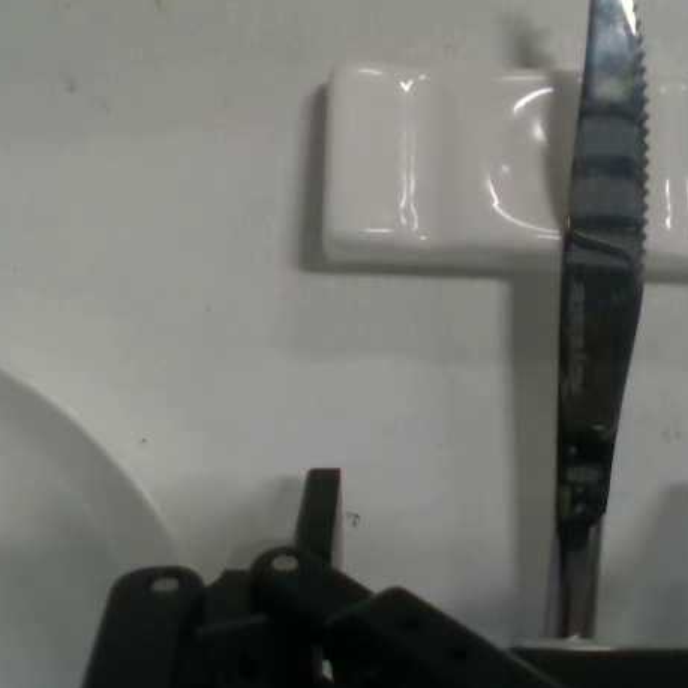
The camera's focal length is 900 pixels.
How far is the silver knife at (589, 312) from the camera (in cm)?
20.5
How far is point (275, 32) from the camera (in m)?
0.21
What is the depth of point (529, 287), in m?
0.21
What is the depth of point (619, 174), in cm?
19.6
